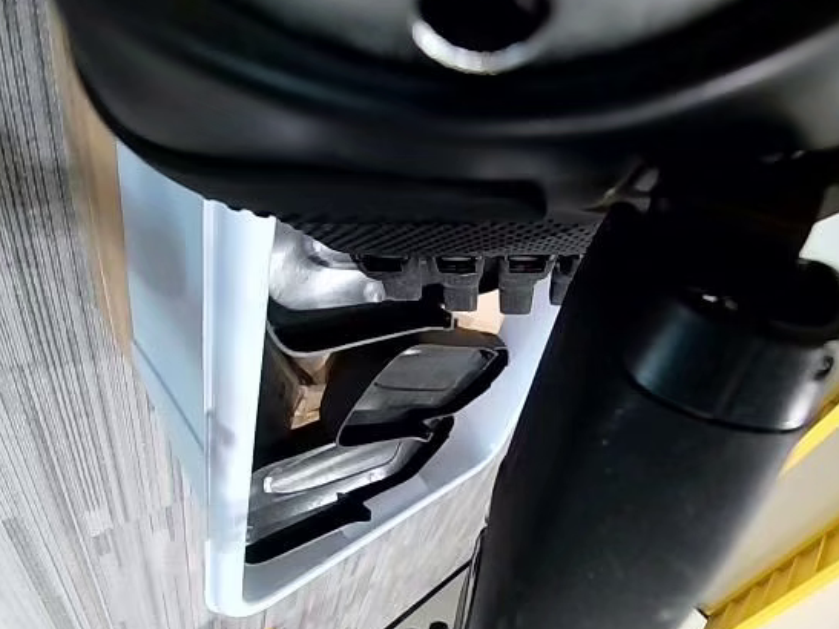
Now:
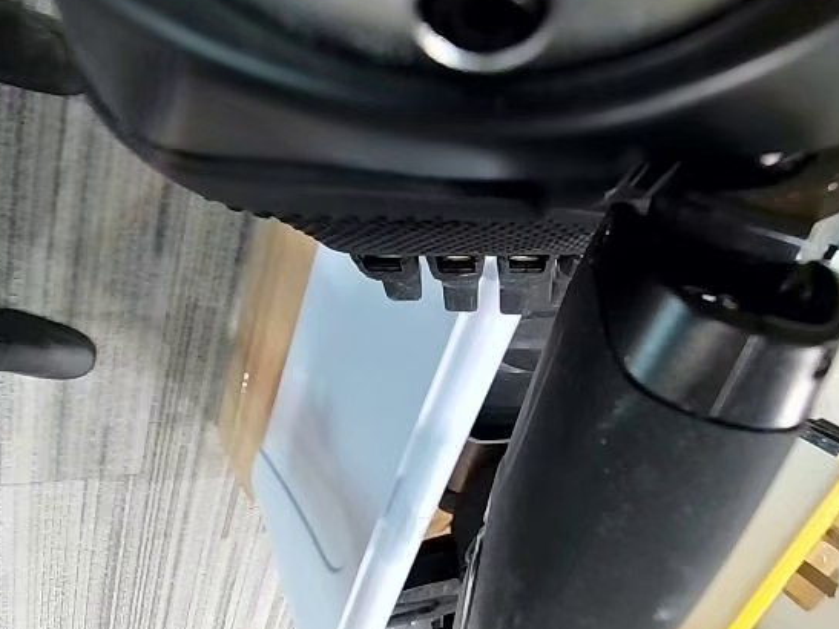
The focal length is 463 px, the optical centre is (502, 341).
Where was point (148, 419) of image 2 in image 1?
[17, 308]
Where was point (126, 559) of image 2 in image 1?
[55, 438]
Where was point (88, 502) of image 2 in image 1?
out of view
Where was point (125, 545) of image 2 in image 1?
[48, 427]
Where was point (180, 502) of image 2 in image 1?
[90, 383]
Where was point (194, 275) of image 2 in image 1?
[0, 143]
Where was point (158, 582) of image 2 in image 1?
[99, 452]
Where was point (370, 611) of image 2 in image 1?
[231, 493]
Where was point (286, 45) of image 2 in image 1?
on the gripper
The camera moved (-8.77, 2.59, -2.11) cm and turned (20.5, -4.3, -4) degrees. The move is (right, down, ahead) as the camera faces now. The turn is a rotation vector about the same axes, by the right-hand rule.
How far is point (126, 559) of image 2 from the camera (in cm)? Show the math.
In image 1: (55, 438)
Lens distortion: small
Corrected for the turn = (55, 438) rotated by (-20.5, 4.3, 4) degrees = (52, 584)
Disparity in x = 52 − 126 = -74 px
Pixels from centre = 52 − 502 = -450 px
Depth = (focal length × move right − pixels from centre × move ahead) / disparity = (463 × (-8.77) − (-450) × (-2.11)) / (-74) = (-4060.51 − 949.5) / (-74) = -5010.01 / (-74) = 67.7 cm
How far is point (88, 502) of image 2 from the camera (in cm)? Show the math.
In image 1: out of view, so can't triangulate
Depth by eye ≈ 60.5 cm
